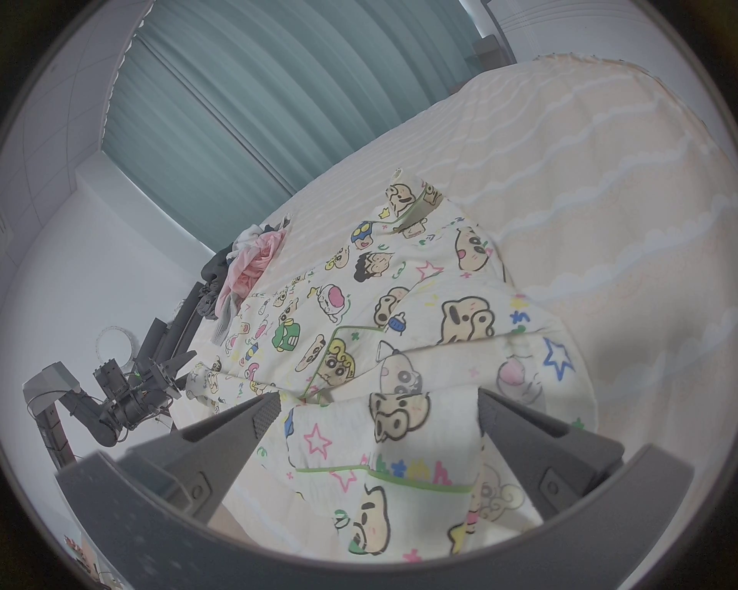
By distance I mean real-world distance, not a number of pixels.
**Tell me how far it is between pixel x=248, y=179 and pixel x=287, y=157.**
around 44.2 centimeters

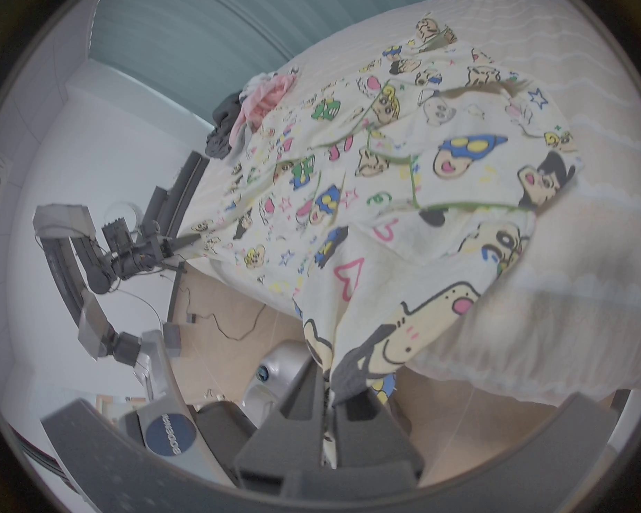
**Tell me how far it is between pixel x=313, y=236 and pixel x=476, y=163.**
around 16.9 centimeters

